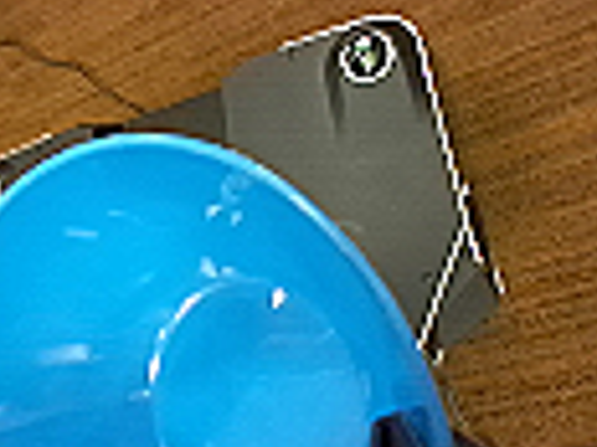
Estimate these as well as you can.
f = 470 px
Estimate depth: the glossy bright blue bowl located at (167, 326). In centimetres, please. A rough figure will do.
20 cm.
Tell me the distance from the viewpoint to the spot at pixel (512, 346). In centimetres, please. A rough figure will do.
58 cm.
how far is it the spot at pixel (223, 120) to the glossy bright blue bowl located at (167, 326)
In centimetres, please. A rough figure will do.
43 cm.
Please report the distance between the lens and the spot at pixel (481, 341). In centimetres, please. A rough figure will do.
57 cm.
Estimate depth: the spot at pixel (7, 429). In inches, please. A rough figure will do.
7 in.
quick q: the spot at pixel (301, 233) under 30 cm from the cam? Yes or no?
Yes.
